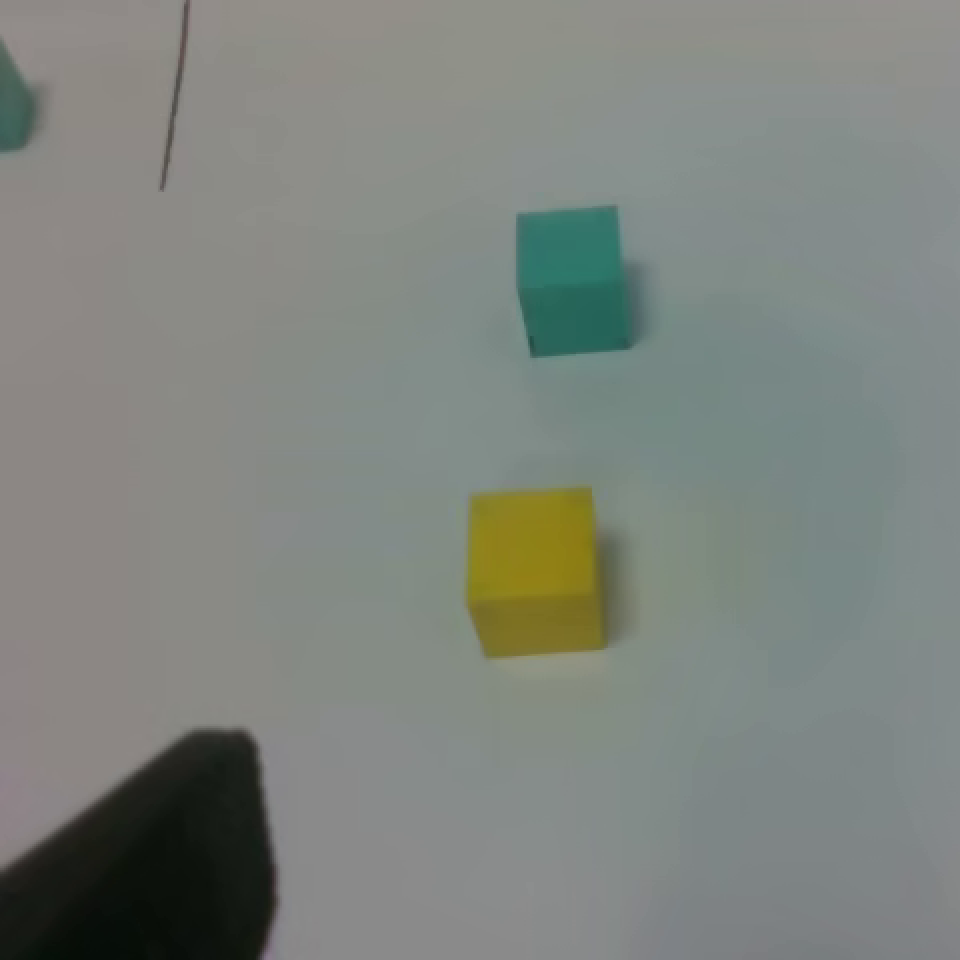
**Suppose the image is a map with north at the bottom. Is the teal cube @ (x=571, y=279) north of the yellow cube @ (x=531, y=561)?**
no

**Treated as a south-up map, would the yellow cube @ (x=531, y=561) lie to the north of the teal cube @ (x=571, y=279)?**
yes

